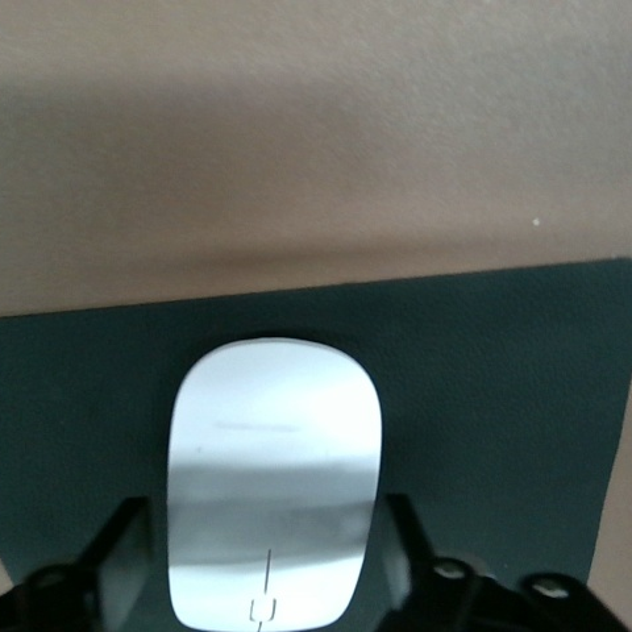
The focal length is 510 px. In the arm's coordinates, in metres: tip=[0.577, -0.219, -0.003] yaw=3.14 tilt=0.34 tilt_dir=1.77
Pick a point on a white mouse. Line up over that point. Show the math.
White mouse: at (274, 474)
Going straight down, the gripper lands at: (268, 514)
Gap right in the picture ≈ 0.003 m
Gap up in the picture ≈ 0.026 m
Picture right, in the arm's axes = (cos(yaw), sin(yaw)) = (cos(3.14), sin(3.14)) = (-1.000, 0.002)
Picture up, in the arm's axes = (-sin(yaw), cos(yaw)) = (-0.002, -1.000)
Move = gap right × picture right + gap up × picture up = 0.003 × (-1.000, 0.002) + 0.026 × (-0.002, -1.000) = (-0.003, -0.026) m
Goal = tip + move = (0.577, -0.219) + (-0.003, -0.026) = (0.574, -0.245) m
Distance to move = √((-0.003)² + (-0.026)²) = 0.026 m
Lined up to begin with (within 0.02 m)? 0.026 ≥ 0.02, so no
